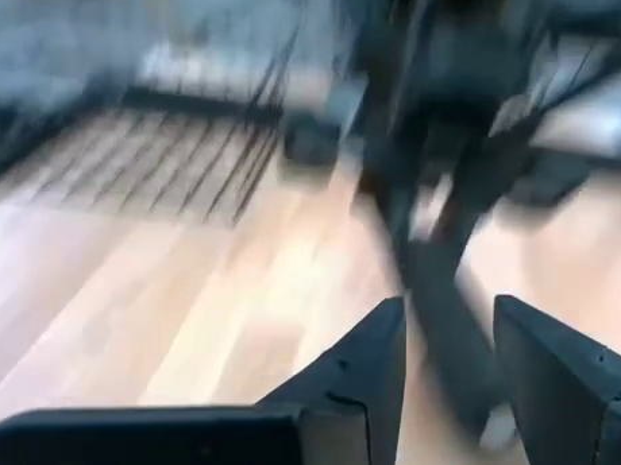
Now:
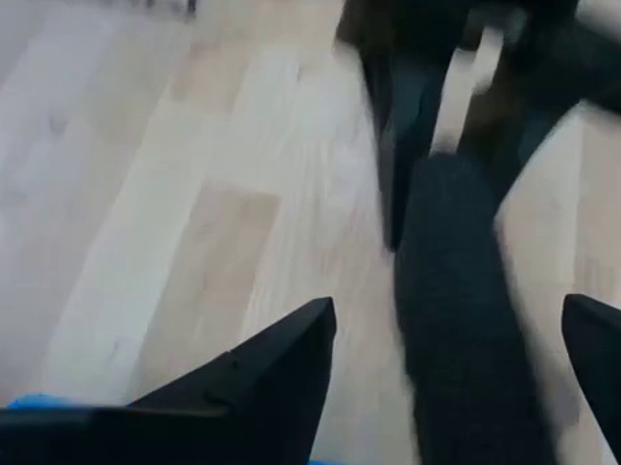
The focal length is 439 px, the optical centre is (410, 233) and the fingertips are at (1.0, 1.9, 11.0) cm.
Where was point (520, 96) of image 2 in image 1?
[460, 204]
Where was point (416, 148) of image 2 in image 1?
[404, 238]
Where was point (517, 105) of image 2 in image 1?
[459, 209]
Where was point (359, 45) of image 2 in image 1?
[373, 190]
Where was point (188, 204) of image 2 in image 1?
[229, 344]
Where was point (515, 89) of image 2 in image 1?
[457, 202]
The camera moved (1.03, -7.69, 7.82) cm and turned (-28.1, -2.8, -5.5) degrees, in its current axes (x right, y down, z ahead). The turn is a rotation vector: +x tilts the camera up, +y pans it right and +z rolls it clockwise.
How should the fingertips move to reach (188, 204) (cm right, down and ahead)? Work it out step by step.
Match in image 1: (229, 344)
Lens distortion: small
With the camera's turn undone = (229, 344) rotated by (28.1, 2.8, 5.5) degrees = (253, 108)
Parallax in y = 108 - 204 = -96 px
Pixels from centre = 108 - 233 = -125 px
Depth = (focal length * move down - pixels from centre * move ahead) / parallax = (439 * (-7.69) - (-125) * 7.82) / (-96) = (-3375.91 - (-977.5)) / (-96) = -2398.41 / (-96) = 25.0 cm
Right of the camera: about -12.8 cm
Down from the camera: about -1.7 cm
From the fingertips = (right, down, depth) - fingertips = (-12.8, -1.7, 25.0) - (1.0, 1.9, 11.0) = (-13.8, -3.6, 14.0) cm
Between the fingers? no
